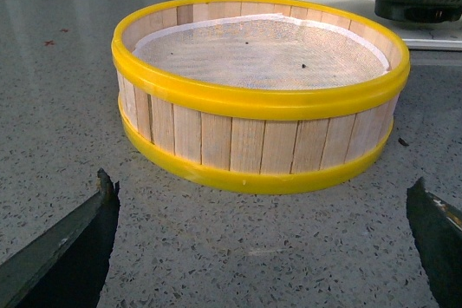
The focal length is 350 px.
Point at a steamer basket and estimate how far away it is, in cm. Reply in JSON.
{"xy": [243, 140], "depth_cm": 19.0}
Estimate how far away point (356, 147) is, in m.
0.211
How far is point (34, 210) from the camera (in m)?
0.188
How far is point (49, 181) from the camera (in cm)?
20.8
